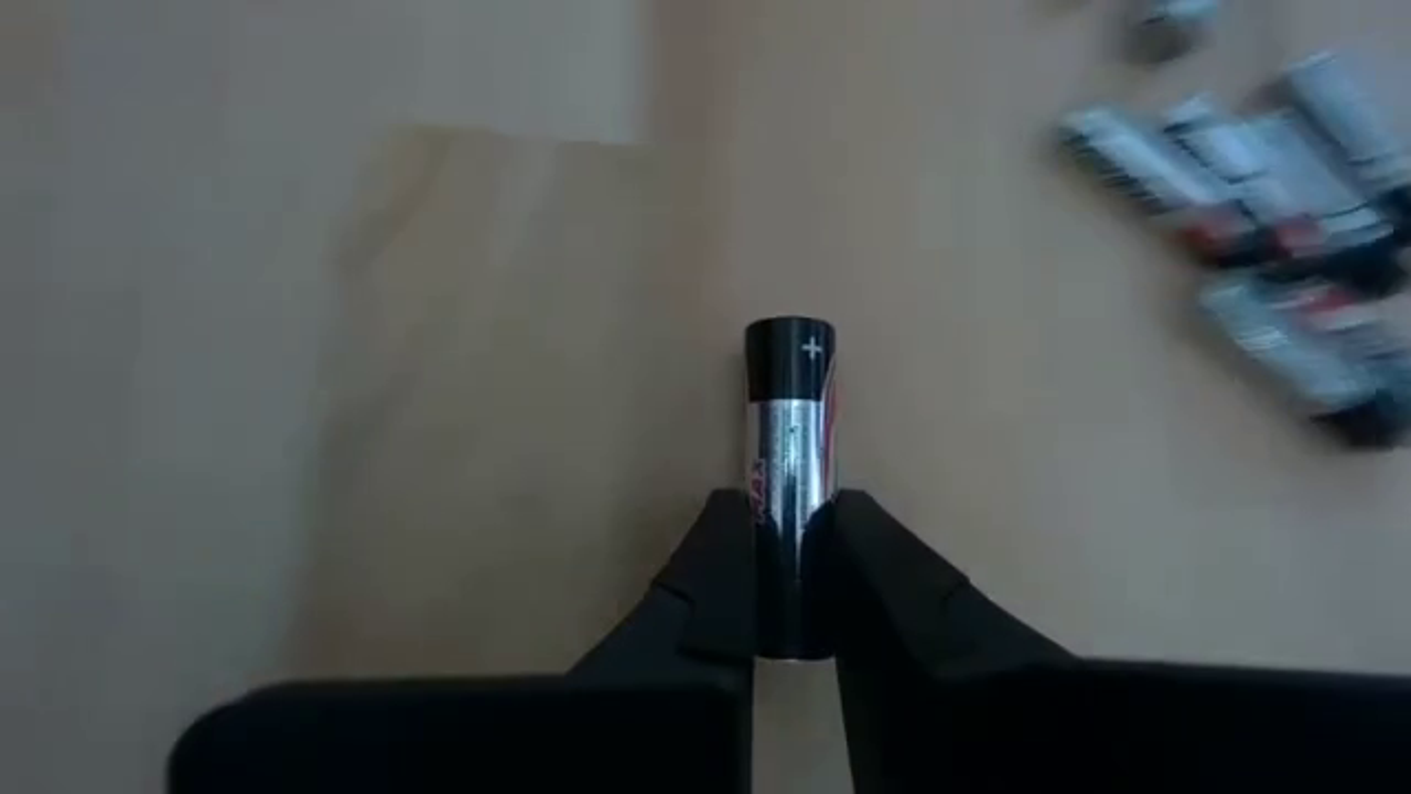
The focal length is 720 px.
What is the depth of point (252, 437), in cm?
9.7
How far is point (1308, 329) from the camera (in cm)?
11.9
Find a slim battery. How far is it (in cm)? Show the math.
Pixel: (1187, 201)
Opposite edges: (1071, 113), (1265, 262)
Apparent size = sqrt((1265 - 1071)**2 + (262 - 113)**2) = 245 px
True size ~ 4.2 cm
Depth = focal length * true size / apparent size = 720 * 4.2 / 245 = 12.3 cm
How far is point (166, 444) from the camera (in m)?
0.096
